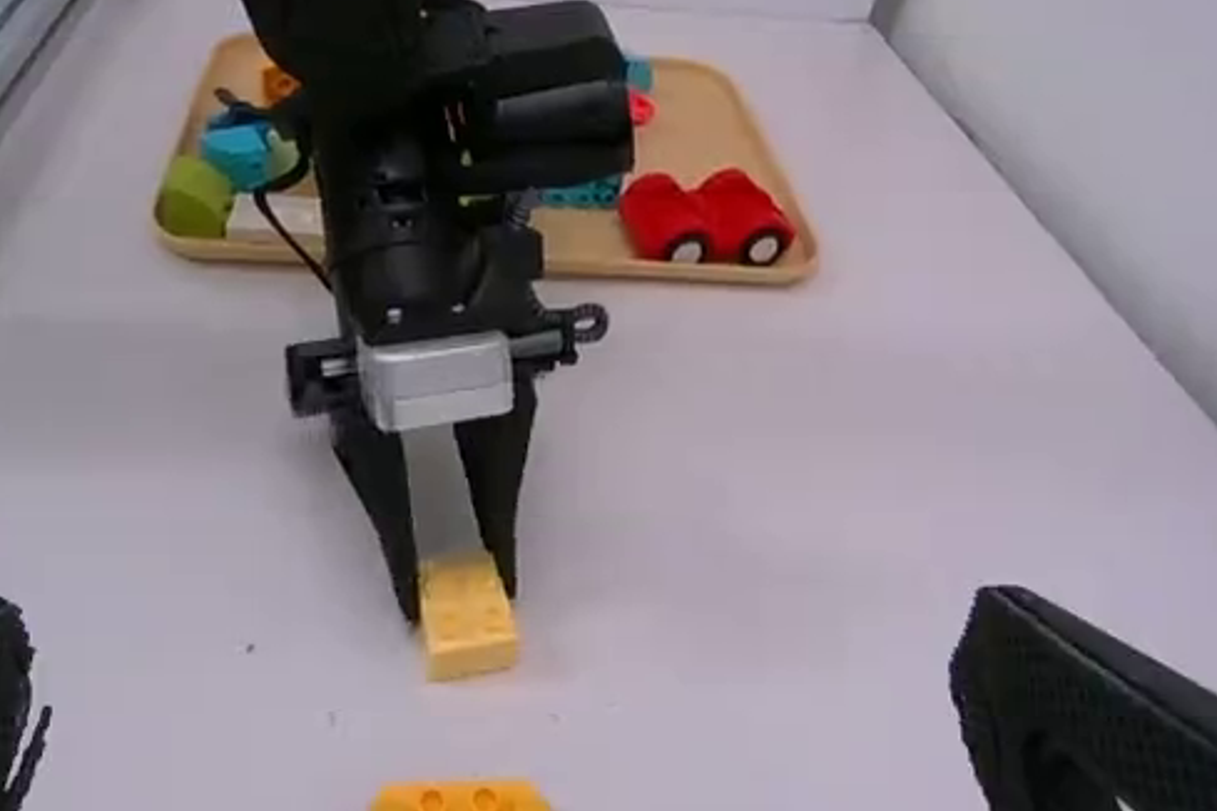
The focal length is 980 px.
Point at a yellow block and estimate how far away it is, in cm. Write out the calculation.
Position in the image: (466, 613)
Endpoints: (456, 558), (475, 673)
Span in the image = √((475 - 456)² + (673 - 558)²) = 117 px
Actual span ≈ 4.1 cm
Depth = focal length × actual span / span in the image = 980 × 4.1 / 117 = 34.3 cm
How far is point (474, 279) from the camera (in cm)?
33.0
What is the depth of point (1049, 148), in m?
0.671
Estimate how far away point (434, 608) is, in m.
0.347
